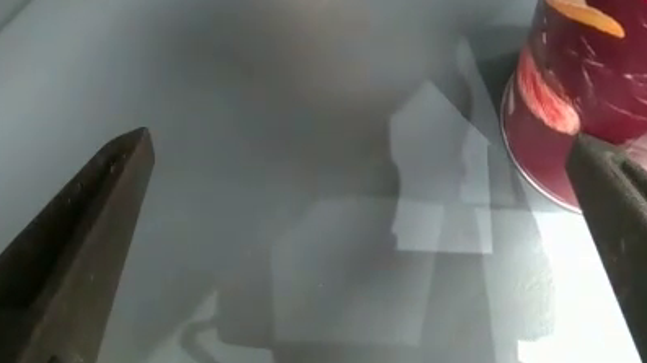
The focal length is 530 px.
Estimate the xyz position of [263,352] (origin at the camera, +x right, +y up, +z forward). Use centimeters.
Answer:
(-2.0, -5.5, 17.3)

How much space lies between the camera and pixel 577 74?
111 mm

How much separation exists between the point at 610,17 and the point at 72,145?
0.186m

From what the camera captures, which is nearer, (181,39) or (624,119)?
(624,119)

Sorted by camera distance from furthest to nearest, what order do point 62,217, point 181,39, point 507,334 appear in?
point 181,39 > point 507,334 > point 62,217

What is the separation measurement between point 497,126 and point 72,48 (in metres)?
0.169

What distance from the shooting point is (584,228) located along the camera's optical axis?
0.165m

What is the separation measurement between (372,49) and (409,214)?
0.062 m

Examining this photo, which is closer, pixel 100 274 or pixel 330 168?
pixel 100 274

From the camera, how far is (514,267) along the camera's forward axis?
0.544 ft

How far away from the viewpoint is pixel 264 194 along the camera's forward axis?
0.613 ft

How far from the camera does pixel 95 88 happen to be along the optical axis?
21.1 centimetres

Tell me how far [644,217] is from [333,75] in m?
0.119

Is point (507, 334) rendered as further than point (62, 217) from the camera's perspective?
Yes

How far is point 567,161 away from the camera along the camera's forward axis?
12.8cm

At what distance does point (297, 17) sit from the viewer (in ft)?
0.664

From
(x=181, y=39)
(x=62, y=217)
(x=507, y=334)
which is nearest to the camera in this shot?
(x=62, y=217)

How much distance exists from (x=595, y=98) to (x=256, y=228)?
11.2 cm

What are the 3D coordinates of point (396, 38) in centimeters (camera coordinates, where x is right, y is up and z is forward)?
(2.6, 5.1, 19.3)

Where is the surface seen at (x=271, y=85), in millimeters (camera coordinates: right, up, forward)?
(-19, 35, 197)

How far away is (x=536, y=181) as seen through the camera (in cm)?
16.8

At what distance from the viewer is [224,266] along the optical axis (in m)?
0.183

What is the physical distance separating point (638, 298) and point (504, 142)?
8.5cm
